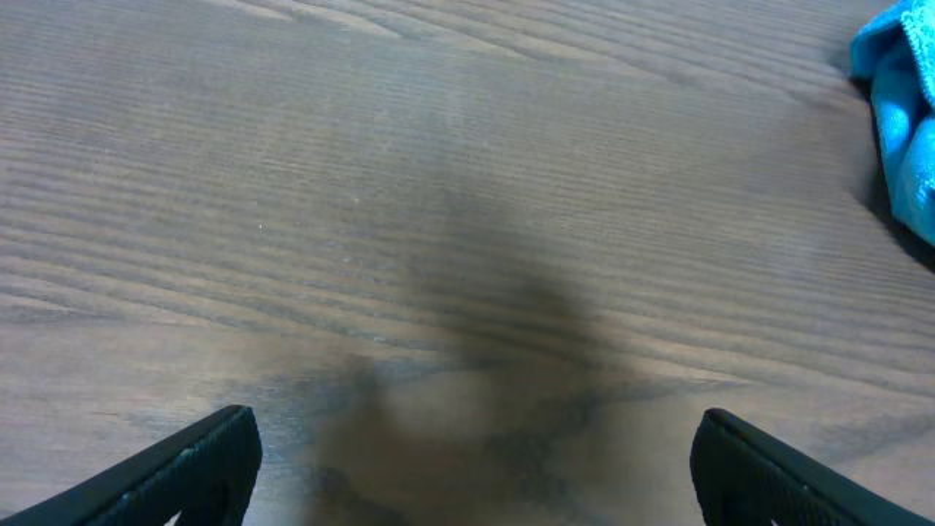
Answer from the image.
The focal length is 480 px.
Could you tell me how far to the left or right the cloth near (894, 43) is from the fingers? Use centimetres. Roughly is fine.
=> Right: 26 cm.
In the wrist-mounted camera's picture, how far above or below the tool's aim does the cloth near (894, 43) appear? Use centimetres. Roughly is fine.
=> Up: 7 cm.
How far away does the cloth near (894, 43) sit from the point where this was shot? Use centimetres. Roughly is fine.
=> 29 cm.
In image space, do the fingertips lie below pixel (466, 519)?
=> No.
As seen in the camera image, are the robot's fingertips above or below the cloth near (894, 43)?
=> Below.
